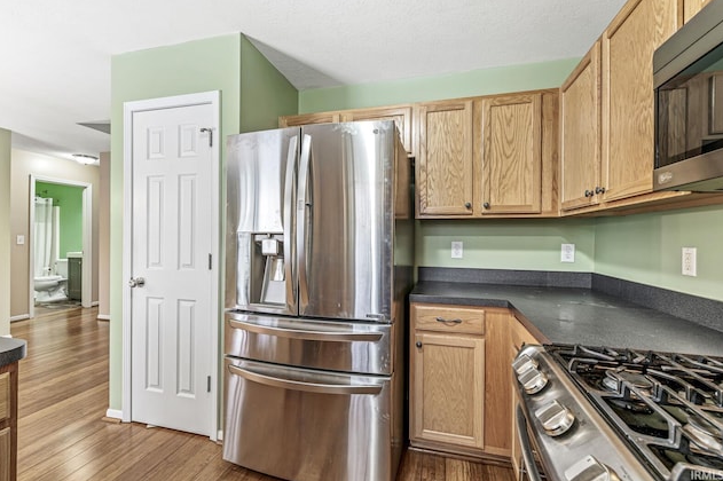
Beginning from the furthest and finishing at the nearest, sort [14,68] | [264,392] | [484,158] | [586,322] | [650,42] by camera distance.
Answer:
1. [14,68]
2. [484,158]
3. [264,392]
4. [586,322]
5. [650,42]

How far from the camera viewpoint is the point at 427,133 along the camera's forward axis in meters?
2.30

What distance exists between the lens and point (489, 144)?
87.0 inches

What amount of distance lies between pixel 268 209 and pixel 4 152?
4582 millimetres

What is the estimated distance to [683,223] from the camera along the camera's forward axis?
1.52 metres

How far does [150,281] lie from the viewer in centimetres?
230

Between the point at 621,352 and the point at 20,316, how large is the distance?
6764 millimetres

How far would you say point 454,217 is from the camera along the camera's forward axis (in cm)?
229

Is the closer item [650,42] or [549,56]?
[650,42]

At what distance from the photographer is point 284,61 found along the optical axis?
245 cm

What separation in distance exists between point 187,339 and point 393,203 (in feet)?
5.19

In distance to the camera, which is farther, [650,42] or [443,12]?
[443,12]

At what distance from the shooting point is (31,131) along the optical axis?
4144 millimetres

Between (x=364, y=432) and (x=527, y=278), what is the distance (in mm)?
1550

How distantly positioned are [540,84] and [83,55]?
318 centimetres

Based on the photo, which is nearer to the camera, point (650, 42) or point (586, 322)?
point (650, 42)

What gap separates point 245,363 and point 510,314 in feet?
4.62

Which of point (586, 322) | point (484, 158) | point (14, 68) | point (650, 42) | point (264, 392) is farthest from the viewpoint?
point (14, 68)

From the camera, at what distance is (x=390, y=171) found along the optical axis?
1.65 metres

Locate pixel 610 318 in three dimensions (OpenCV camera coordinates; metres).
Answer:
(1.09, 0.34, 1.54)

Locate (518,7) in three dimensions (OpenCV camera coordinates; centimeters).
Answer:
(85, -126, 190)

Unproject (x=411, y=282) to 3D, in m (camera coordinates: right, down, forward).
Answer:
(0.34, 0.28, 2.38)

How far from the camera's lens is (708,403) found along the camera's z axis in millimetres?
736
